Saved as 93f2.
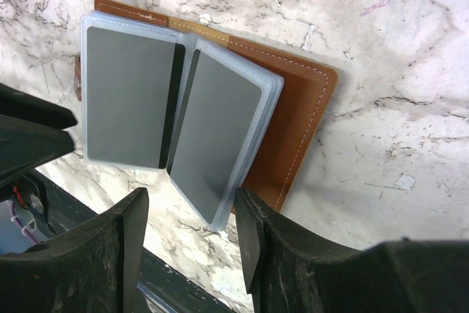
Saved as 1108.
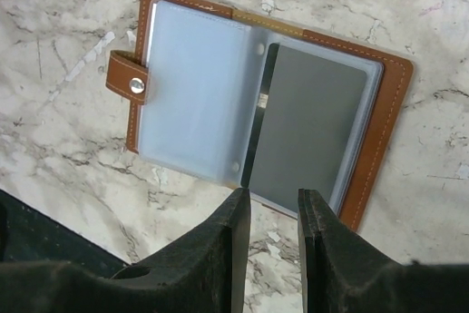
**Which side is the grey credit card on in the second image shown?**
Right.

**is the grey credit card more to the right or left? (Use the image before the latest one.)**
Left.

